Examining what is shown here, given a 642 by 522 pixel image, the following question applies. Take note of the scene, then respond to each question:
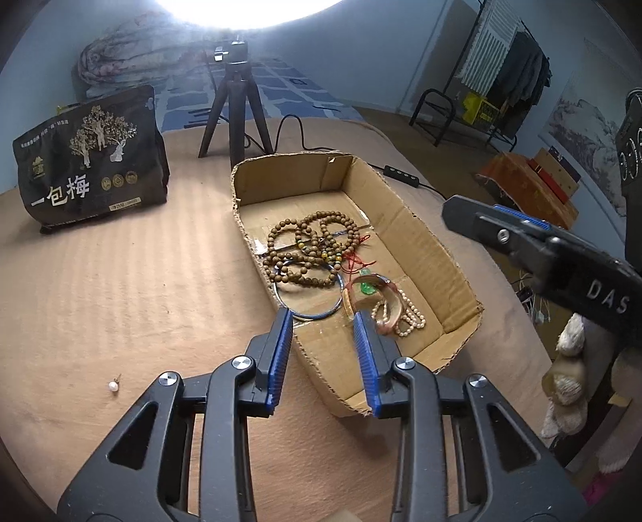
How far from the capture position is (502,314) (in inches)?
11.44

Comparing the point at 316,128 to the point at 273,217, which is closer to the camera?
the point at 273,217

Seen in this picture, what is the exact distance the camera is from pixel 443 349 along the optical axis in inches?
7.50

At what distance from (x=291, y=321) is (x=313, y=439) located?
12.6 cm

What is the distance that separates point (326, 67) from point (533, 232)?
1.780 m

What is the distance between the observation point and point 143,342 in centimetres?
16.7

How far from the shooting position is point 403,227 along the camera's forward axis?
277 mm

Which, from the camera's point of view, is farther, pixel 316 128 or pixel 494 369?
pixel 316 128

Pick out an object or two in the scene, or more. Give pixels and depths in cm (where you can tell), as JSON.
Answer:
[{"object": "cardboard box", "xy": [408, 257], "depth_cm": 27.7}, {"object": "tan ribbed bed cover", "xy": [120, 281], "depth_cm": 19.2}, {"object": "thin dark metal hoop", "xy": [309, 317]}, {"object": "single pearl earring", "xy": [113, 386]}, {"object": "tripod", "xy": [233, 109], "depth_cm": 24.3}]

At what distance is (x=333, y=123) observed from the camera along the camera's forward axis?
52.1cm

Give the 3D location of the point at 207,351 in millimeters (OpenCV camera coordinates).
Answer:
(-97, 83, 182)

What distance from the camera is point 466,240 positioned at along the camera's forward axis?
1.217 feet

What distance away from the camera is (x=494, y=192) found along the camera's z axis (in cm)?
132.2

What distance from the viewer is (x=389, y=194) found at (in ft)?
0.932

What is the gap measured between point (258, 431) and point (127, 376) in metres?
0.123

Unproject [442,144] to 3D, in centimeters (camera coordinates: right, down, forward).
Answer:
(95.0, -85.5, 164.9)

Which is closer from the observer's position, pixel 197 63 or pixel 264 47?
pixel 197 63

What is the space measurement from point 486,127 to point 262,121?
2.320 m
